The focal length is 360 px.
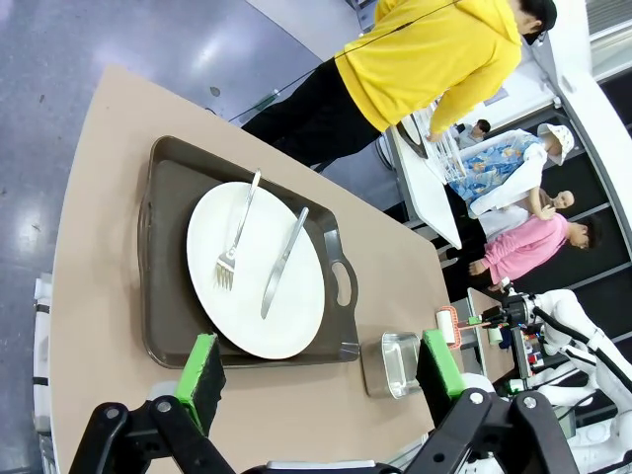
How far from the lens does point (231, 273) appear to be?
45.3cm

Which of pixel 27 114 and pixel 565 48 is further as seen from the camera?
pixel 565 48

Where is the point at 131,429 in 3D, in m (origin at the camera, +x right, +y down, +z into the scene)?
(-0.052, 0.053, 0.083)

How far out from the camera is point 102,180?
358 mm

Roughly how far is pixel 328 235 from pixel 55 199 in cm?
98.6

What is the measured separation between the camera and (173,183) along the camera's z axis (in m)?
0.437

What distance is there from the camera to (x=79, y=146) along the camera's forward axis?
0.343 metres

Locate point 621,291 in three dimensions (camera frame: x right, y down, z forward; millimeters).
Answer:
(3994, 645, 3420)

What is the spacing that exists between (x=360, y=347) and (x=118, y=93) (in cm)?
59.1

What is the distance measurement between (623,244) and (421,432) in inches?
186.32

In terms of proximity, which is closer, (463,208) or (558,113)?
(463,208)

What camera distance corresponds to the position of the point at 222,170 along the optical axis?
0.496 metres

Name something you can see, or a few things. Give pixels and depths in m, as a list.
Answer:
- knife (283, 261): 0.535 m
- tray (163, 268): 0.386 m

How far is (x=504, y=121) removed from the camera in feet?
15.043

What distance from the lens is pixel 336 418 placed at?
0.527 m

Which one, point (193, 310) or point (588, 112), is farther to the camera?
point (588, 112)

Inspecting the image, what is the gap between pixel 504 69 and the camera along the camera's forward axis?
2.889 feet

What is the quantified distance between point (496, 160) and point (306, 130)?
4.692ft
